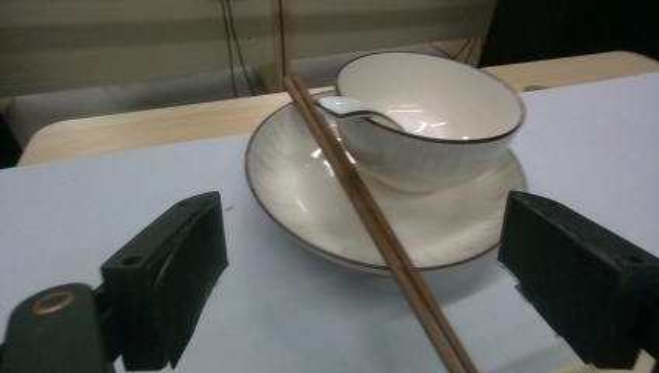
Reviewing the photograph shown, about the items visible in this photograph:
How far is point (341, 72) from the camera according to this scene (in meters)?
0.214

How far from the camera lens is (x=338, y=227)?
205mm

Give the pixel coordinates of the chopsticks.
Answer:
(366, 210)

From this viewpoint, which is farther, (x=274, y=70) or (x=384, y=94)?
(x=274, y=70)

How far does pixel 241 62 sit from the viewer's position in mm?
1140

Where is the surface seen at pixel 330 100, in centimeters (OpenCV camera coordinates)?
(0.0, -4.2, 16.3)

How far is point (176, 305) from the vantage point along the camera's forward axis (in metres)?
0.070

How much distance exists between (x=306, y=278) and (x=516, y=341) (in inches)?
4.41

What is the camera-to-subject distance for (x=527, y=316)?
0.178 metres

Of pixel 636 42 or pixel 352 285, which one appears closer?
pixel 352 285

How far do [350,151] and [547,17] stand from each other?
1.170m

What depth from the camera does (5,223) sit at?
20.7cm

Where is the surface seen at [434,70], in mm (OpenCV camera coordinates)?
(77, -86, 248)

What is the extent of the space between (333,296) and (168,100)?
1158mm

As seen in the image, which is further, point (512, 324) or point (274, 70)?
point (274, 70)

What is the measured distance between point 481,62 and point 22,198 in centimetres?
143.5

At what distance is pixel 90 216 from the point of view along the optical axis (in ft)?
0.699

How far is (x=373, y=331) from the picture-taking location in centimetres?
16.9
